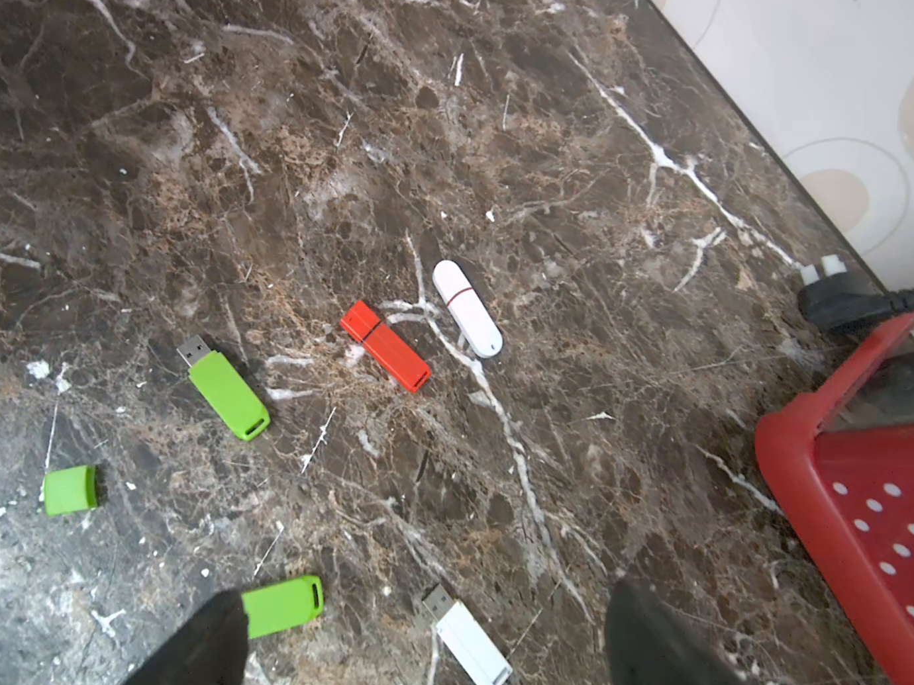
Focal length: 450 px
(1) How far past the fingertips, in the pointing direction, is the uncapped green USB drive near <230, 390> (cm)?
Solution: Close to 12.6cm.
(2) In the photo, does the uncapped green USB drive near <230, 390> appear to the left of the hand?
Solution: Yep.
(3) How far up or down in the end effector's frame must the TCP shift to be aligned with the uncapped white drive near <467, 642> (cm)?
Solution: The gripper's vertical error to the uncapped white drive near <467, 642>, expressed in its own frame, is 12.7cm down.
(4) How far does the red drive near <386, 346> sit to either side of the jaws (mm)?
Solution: About 26mm to the left.
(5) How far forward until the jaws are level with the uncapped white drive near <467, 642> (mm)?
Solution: I'd say 75mm.
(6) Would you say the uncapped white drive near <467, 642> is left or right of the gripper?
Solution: Easy: right.
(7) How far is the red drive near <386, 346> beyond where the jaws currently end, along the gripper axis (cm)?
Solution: 15.7cm or so.
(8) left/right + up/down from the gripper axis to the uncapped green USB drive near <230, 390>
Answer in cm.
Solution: Move the gripper 10.0cm to the left and 2.4cm down.
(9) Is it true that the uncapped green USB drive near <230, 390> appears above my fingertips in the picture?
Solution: Yep.
